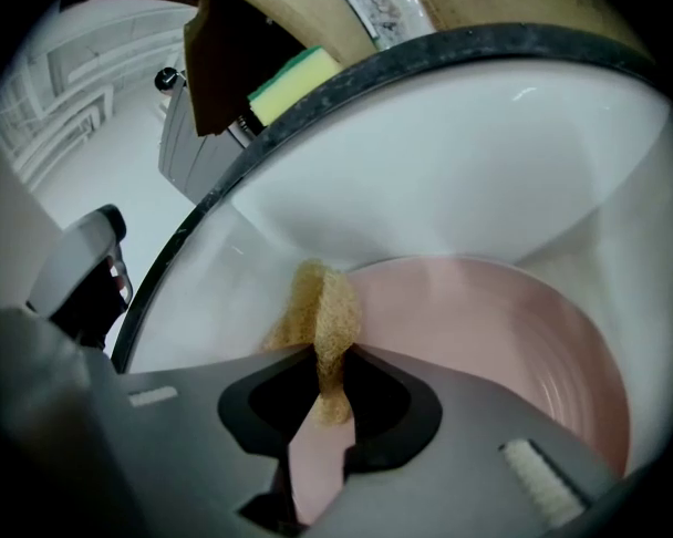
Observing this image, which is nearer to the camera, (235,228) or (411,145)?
(411,145)

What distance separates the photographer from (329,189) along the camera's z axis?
0.12 meters

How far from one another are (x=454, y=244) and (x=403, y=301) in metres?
0.06

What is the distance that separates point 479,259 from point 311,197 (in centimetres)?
13.8

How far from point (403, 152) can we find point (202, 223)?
0.655 ft

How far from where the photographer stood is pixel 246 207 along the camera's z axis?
0.16m

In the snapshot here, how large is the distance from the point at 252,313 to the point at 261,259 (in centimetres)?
6.1

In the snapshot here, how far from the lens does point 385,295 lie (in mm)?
134

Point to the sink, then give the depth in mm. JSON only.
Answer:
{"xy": [443, 168], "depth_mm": 75}

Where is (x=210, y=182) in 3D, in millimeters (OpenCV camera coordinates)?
(-444, -305, 464)

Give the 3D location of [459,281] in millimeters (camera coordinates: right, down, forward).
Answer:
(92, 10, 109)

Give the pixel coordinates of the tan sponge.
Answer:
(322, 314)

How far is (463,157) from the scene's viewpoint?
6.5cm

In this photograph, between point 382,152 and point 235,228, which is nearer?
point 382,152

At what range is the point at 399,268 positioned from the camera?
13.4 cm

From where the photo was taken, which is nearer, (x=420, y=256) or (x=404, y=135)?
(x=404, y=135)

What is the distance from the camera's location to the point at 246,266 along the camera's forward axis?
171 millimetres

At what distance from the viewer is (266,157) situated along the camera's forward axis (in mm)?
108

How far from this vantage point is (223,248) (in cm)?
16.0
